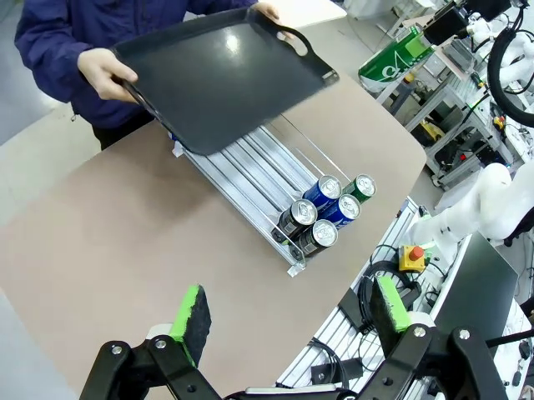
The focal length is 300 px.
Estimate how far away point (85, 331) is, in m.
0.442
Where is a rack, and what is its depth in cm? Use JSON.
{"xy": [262, 177], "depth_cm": 69.0}
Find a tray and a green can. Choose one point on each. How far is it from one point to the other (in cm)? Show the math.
Tray: pixel (219, 75), depth ≈ 53.1 cm
Green can: pixel (362, 187), depth ≈ 59.3 cm
Offset across the image ≈ 35.2 cm
Depth offset = 59.3 - 53.1 = 6.2 cm
Straight-line distance = √(offset across the image² + depth offset²) = √(35.2² + 6.2²) = 35.7 cm
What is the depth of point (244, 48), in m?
0.589
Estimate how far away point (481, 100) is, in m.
1.704
